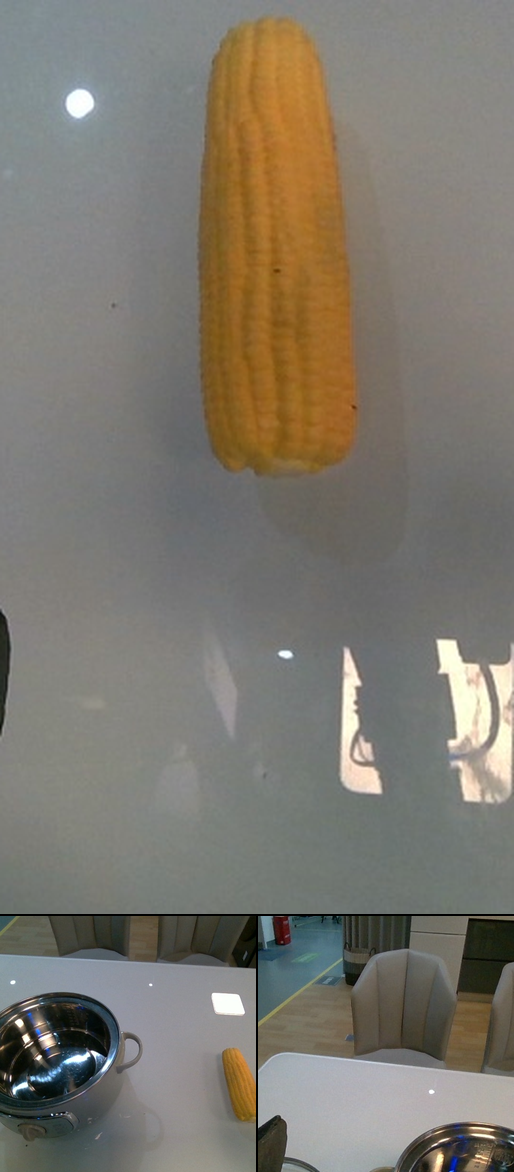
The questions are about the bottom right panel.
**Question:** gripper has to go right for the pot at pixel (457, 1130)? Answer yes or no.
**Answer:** yes

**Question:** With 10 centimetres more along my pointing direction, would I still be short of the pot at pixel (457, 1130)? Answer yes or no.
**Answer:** yes

